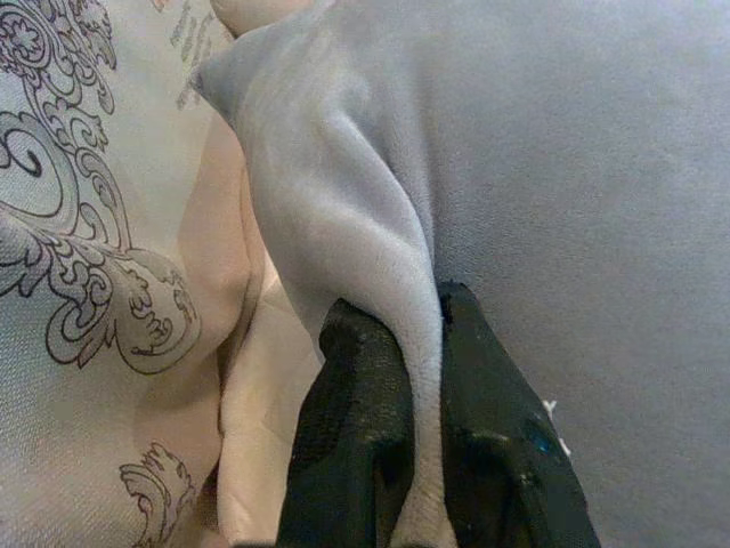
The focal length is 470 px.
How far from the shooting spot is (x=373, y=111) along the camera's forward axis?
0.11 meters

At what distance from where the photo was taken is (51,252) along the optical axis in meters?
0.16

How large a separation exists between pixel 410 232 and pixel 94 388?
15.0cm

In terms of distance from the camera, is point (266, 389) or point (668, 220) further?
point (266, 389)

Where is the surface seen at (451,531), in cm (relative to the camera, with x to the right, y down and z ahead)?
(1.2, 3.7, 6.8)

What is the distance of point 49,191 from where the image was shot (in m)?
0.19

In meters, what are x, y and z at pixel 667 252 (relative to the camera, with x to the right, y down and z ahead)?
(0.059, -0.005, 0.090)

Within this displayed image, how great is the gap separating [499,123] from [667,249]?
0.142ft

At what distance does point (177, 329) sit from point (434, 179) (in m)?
0.18

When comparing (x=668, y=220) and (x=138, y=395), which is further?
(x=138, y=395)

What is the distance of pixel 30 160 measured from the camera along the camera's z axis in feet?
0.62

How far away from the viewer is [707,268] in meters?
0.09

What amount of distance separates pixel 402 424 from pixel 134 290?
181 millimetres

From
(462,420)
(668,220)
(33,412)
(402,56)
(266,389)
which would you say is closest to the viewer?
(462,420)

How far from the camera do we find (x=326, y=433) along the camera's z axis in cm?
6.1

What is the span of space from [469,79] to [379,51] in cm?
2.9

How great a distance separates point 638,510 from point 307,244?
8.0cm

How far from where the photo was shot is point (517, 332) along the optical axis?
0.09 m

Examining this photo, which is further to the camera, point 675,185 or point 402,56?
point 402,56

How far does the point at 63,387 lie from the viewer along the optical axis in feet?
0.52

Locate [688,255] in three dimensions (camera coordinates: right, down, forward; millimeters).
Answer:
(62, -4, 89)

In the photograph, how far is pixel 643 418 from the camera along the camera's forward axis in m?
0.08

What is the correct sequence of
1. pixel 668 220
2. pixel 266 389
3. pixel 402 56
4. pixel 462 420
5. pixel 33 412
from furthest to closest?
pixel 266 389, pixel 33 412, pixel 402 56, pixel 668 220, pixel 462 420
